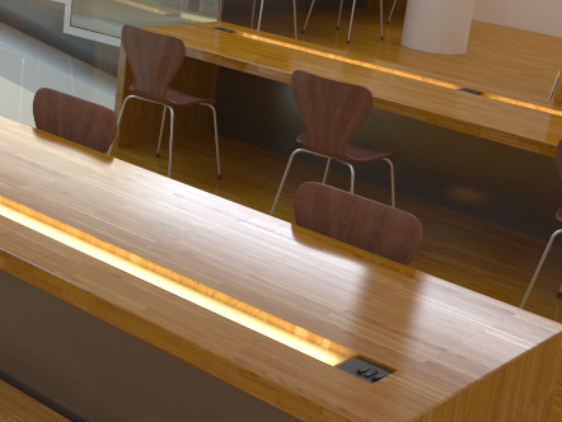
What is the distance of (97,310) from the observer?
2352 millimetres

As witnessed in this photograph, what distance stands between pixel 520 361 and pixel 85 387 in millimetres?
915

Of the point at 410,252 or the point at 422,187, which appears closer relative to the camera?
the point at 410,252

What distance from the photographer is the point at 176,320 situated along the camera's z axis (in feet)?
7.48

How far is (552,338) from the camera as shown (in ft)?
8.14

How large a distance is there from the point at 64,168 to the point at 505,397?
1.42 meters

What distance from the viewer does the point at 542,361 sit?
8.12ft

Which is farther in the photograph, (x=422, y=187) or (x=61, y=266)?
(x=422, y=187)

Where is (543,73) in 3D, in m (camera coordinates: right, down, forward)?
(1.62, -0.86, 7.13)

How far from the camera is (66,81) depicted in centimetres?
540

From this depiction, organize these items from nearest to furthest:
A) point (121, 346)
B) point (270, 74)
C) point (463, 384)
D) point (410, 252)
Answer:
1. point (463, 384)
2. point (121, 346)
3. point (410, 252)
4. point (270, 74)

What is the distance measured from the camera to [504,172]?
5183 millimetres

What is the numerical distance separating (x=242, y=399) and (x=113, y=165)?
1.25 m

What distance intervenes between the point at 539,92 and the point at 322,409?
478 cm

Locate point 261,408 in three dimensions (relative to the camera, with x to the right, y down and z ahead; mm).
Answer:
(-38, 370, 2138)

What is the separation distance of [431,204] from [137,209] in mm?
2746

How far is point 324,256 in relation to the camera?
276cm

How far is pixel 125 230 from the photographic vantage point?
108 inches

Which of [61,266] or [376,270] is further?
[376,270]

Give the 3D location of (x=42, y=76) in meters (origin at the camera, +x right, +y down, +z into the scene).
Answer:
(-1.13, -0.64, 5.28)

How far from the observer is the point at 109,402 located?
2.39 m

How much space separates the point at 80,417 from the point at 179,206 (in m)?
0.71

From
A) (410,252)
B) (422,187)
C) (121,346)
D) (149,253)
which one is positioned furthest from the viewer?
(422,187)
